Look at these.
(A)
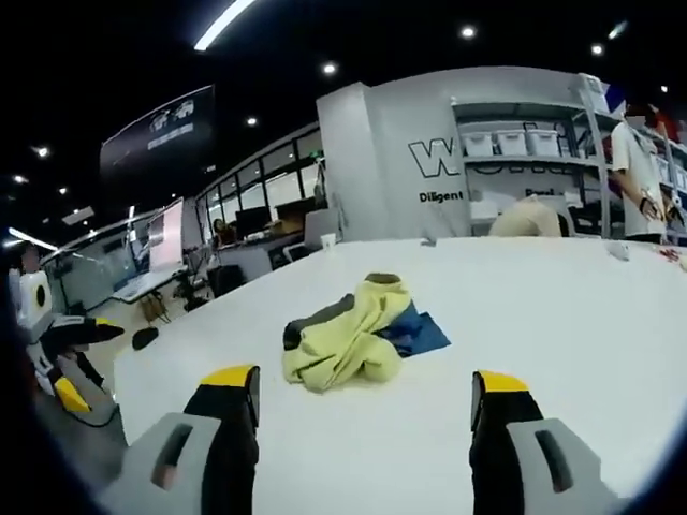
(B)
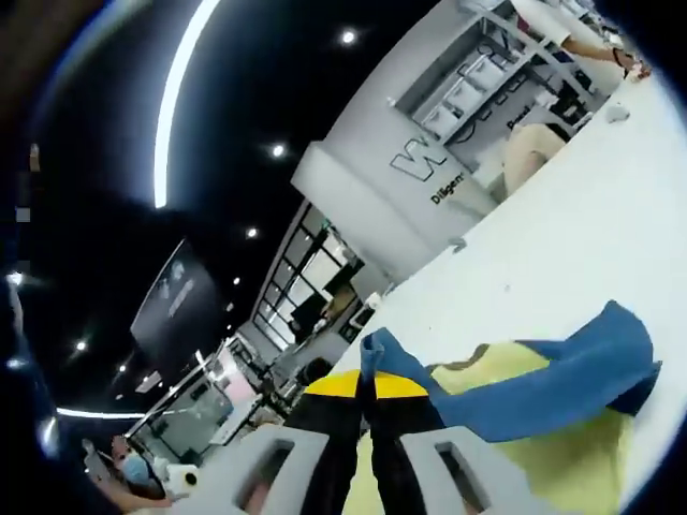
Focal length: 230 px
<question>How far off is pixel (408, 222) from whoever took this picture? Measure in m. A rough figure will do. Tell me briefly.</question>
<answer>Around 2.63 m.</answer>
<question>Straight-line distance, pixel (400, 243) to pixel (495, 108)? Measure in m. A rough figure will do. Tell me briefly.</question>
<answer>Close to 1.96 m.</answer>
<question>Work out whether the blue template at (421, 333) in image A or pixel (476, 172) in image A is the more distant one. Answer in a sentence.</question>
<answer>That's pixel (476, 172) in image A.</answer>
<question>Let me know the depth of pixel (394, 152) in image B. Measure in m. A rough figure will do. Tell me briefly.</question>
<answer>Roughly 2.43 m.</answer>
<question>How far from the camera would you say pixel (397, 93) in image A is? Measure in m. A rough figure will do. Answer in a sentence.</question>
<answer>I'd say 2.22 m.</answer>
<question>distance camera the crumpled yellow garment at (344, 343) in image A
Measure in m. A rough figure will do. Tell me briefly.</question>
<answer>Roughly 0.29 m from the viewpoint.</answer>
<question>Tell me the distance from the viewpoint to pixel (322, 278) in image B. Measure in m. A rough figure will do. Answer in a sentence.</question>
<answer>I'd say 4.57 m.</answer>
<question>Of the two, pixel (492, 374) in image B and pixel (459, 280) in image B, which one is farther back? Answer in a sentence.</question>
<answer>It would be pixel (459, 280) in image B.</answer>
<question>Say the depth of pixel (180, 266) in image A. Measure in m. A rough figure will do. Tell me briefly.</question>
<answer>About 0.59 m from the camera.</answer>
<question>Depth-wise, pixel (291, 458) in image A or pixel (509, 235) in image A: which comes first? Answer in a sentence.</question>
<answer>It looks like pixel (291, 458) in image A is nearer.</answer>
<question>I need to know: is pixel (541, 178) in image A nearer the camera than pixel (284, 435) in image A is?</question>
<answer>no</answer>
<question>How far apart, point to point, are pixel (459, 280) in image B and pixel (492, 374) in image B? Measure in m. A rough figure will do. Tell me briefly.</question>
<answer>0.42 m or so.</answer>
